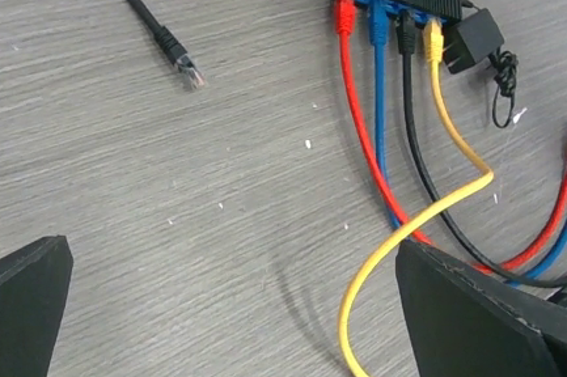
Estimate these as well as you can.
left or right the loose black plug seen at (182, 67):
Left.
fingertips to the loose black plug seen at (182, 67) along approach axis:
19.1 centimetres.
